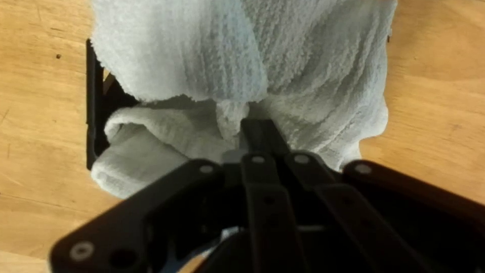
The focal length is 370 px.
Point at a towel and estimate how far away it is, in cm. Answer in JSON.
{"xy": [231, 41], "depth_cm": 16.4}
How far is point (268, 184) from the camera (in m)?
0.107
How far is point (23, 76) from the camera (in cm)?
33.7
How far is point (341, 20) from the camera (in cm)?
17.2
